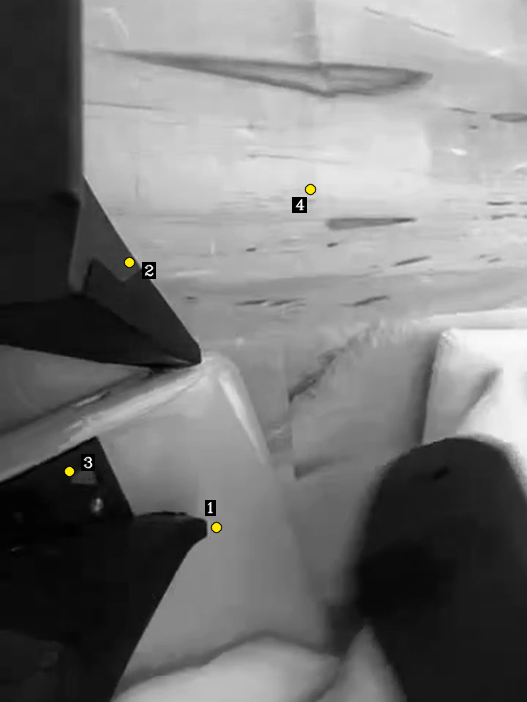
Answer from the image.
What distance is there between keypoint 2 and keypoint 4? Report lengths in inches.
It comes to 2.4 in.
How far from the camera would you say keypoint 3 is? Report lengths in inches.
Its depth is about 3.7 in.
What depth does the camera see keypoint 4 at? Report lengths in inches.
Approximately 4.6 in.
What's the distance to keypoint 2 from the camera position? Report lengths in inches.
I'd say 2.8 in.
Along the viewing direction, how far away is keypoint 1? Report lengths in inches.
Around 4.2 in.
